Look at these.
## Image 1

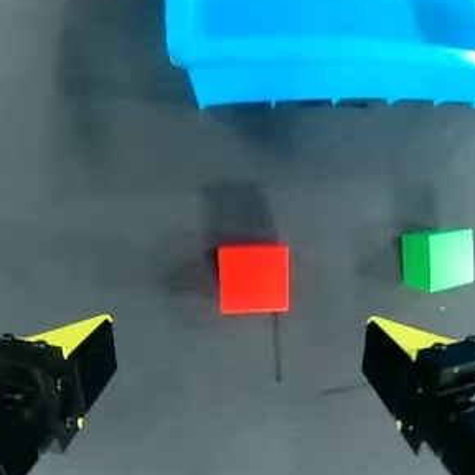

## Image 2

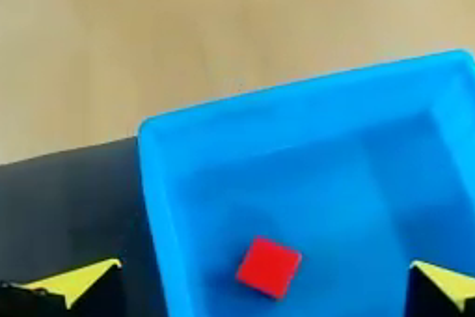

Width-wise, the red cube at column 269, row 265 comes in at 30 mm.
